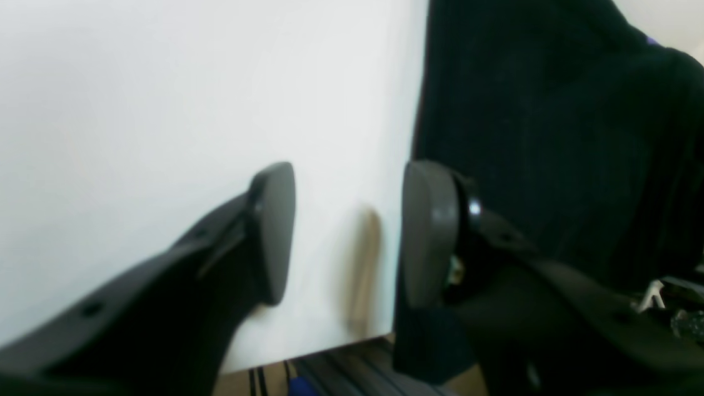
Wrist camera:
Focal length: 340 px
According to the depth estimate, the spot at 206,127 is 11.1 centimeters from the camera.
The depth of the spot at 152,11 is 9.8 centimeters.
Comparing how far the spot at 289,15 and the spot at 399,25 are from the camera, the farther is the spot at 399,25.
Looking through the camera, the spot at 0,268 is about 8.8 centimeters away.
